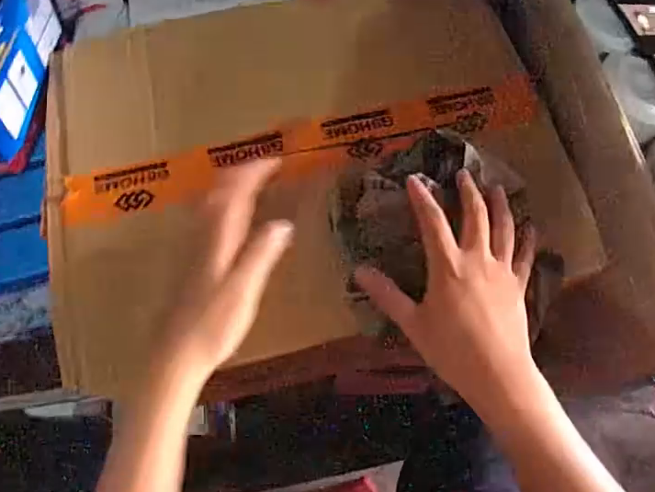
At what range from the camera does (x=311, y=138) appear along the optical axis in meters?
0.474

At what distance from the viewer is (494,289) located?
333 mm

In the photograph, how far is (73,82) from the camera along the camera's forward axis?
1.522 ft

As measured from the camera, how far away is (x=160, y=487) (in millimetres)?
299

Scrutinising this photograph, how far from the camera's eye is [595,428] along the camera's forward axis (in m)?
1.014

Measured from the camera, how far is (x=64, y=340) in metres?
0.372
